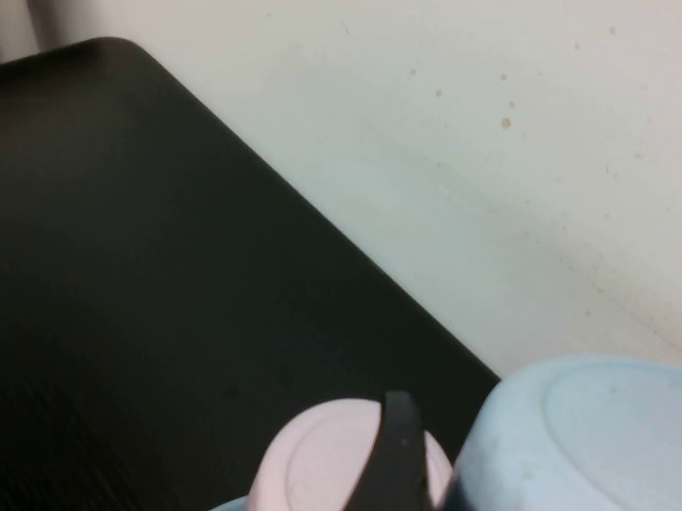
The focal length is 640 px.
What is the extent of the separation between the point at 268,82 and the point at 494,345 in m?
0.22

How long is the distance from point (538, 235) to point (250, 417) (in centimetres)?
16.0

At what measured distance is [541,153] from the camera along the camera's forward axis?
0.929 ft

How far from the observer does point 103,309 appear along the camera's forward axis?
333 mm

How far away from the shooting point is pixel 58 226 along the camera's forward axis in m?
0.37

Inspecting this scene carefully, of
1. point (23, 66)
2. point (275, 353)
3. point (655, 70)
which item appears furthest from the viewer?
point (23, 66)

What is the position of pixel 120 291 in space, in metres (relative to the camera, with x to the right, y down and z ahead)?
(-0.112, 0.015, 0.344)

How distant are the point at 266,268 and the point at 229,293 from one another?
0.096 ft

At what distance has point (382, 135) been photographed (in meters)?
0.36

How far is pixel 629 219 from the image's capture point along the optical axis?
10.45 inches

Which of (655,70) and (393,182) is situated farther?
(393,182)

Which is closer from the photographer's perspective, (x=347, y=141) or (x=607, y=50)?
(x=607, y=50)

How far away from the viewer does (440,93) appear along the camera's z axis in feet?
1.02

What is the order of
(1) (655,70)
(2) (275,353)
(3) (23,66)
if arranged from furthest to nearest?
(3) (23,66)
(2) (275,353)
(1) (655,70)

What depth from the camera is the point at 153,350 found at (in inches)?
12.68

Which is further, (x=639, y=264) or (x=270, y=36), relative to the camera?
(x=270, y=36)

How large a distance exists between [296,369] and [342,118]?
149 millimetres

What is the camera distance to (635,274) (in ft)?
0.90

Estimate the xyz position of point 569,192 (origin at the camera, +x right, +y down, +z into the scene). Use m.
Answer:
(0.103, -0.031, 0.281)

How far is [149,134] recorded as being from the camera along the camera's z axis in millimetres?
448

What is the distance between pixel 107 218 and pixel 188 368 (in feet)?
0.39

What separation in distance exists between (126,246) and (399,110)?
0.17 meters

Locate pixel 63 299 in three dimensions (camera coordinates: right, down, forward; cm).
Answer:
(-13.8, 1.9, 33.4)
